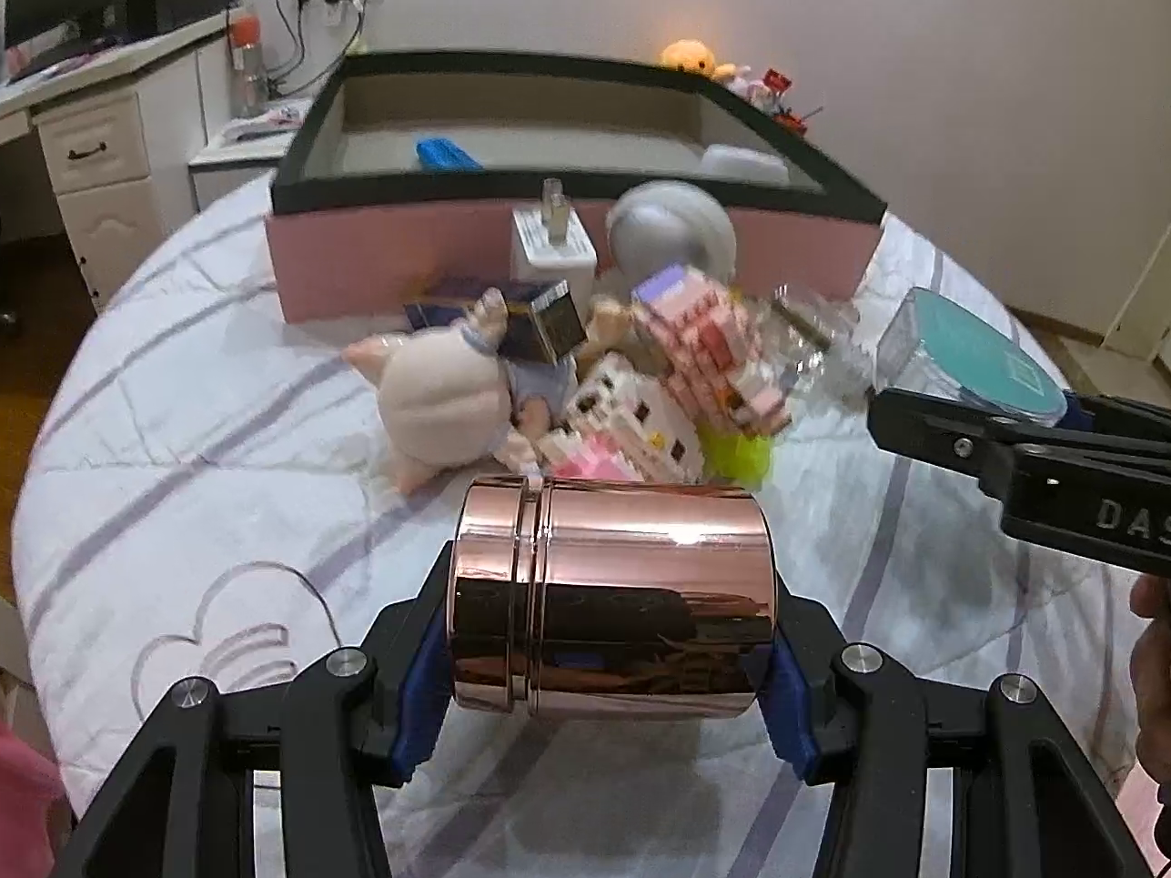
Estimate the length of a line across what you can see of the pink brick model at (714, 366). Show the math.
Physical size: about 5.2 cm
Opposite edges: (669, 267), (744, 431)
Apparent size = sqrt((744 - 669)^2 + (431 - 267)^2) = 180 px
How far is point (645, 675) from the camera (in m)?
0.083
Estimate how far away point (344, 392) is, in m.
0.174
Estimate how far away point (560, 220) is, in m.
0.178
